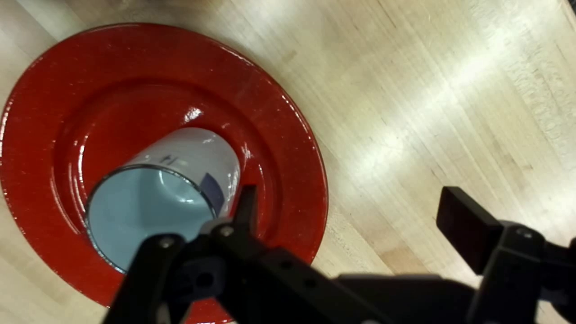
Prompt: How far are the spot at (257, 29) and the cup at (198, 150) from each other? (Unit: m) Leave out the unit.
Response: 0.098

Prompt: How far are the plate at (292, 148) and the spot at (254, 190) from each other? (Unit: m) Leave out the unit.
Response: 0.102

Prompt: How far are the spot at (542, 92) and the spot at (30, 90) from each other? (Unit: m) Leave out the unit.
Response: 0.366

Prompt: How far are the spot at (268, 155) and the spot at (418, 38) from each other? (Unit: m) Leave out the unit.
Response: 0.135

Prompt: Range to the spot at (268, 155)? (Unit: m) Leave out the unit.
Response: 0.254

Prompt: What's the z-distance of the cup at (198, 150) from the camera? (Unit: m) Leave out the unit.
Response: 0.205

